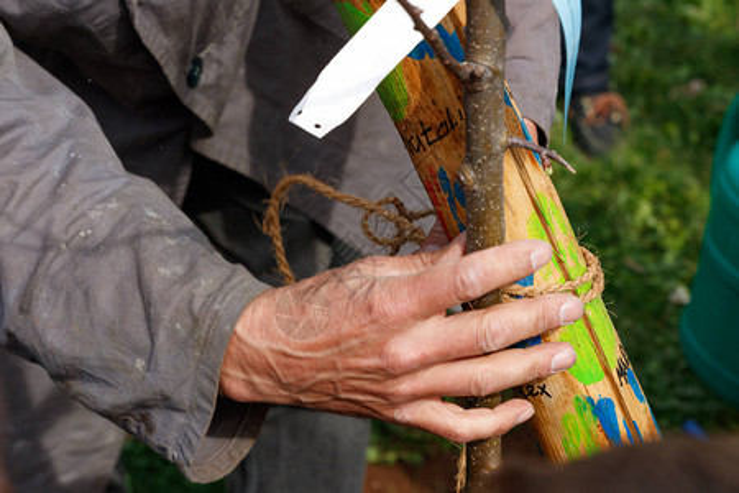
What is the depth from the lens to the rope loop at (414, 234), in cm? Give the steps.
Edges: (266, 208), (601, 294)
True size across the view ≈ 20.7 cm
Size in the image = √((601 − 266)² + (294 − 208)²) = 346 px
Focal length ≈ 1760 px
Depth = focal length × true size / size in the image = 1760 × 20.7 / 346 = 105.3 cm
